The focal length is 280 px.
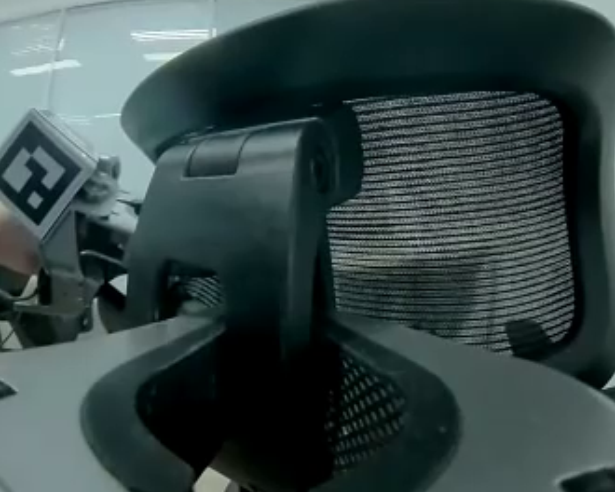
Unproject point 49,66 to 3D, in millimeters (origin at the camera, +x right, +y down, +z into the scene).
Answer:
(-1708, -1062, 1144)

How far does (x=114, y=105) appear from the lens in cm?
132.1

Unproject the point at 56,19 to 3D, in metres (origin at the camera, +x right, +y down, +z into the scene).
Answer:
(-1.723, -1.415, 1.057)

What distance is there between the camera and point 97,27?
115.5 cm

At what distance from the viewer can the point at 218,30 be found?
1.34 m

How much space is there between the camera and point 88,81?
124.3cm

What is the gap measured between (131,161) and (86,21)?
1.06 meters

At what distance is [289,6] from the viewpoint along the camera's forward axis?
1.40 metres

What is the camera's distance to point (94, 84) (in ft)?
4.13

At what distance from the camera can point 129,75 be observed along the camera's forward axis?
129.6 centimetres

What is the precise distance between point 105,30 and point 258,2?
1053 mm

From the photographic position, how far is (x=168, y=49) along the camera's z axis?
4.290ft

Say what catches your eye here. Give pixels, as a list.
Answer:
- back support column (254,267)
